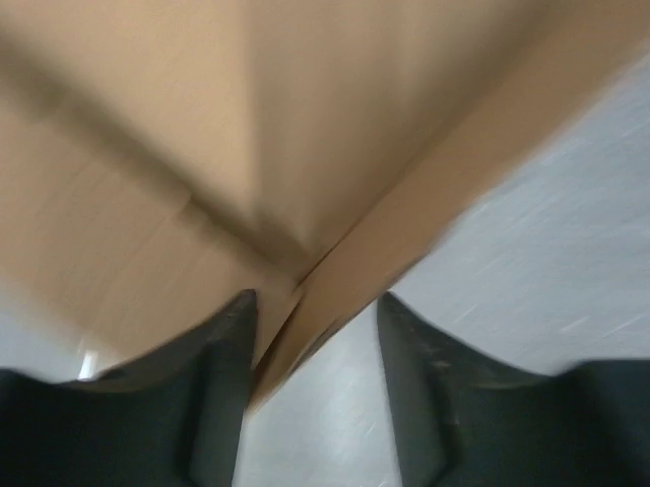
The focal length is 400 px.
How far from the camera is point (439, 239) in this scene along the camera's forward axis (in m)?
0.166

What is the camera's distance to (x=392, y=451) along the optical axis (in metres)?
0.099

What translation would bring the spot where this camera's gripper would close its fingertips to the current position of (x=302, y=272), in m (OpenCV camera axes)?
(-0.006, -0.007, 0.030)

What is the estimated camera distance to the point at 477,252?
16.8 cm

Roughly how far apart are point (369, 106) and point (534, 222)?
81mm

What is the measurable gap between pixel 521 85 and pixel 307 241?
9.9 centimetres

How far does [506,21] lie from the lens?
0.417 ft

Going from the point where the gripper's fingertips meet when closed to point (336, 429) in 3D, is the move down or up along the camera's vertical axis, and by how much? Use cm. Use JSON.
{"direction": "down", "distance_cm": 8.8}

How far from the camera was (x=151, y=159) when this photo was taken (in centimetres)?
16.6

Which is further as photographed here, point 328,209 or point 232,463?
point 328,209

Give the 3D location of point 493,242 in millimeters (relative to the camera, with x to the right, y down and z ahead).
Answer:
(72, -2, 165)

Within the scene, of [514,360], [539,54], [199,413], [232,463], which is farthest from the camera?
[514,360]

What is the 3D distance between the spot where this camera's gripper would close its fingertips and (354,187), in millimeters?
47

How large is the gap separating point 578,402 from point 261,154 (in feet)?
0.473

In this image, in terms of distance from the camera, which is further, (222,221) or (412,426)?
(222,221)

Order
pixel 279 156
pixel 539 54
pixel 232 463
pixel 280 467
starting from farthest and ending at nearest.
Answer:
pixel 280 467
pixel 279 156
pixel 539 54
pixel 232 463

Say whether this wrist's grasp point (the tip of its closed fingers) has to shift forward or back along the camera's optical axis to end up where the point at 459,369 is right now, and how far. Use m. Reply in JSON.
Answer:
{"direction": "back", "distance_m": 0.075}

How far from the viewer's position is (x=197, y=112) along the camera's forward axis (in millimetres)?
156

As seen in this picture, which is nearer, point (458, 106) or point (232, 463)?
point (232, 463)

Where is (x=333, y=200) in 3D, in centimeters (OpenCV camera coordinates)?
(0.6, -2.0, 16.5)

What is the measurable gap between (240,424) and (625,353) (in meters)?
0.178

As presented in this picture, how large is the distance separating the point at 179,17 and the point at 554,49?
5.03 inches

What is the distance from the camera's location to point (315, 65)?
0.466 ft

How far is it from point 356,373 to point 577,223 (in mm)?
124

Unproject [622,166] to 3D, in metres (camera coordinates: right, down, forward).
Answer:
(0.110, -0.030, 0.144)

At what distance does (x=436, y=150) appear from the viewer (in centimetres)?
14.9

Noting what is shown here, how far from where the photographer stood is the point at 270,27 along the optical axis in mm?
138
